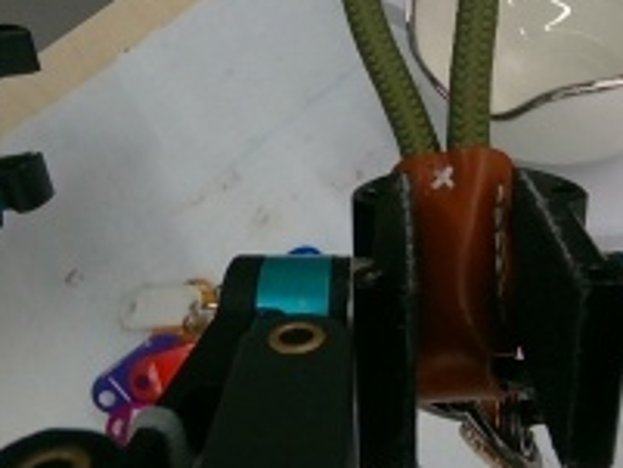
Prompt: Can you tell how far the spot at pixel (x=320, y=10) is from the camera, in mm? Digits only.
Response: 421

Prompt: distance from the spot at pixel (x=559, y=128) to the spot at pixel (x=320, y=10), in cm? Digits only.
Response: 22.0

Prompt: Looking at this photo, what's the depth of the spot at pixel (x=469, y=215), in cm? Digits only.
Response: 10.1

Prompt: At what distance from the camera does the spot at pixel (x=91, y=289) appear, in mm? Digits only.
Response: 371

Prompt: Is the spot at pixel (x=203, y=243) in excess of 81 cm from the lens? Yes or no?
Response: no

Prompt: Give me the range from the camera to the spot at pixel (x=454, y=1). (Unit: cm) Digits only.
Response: 30.8

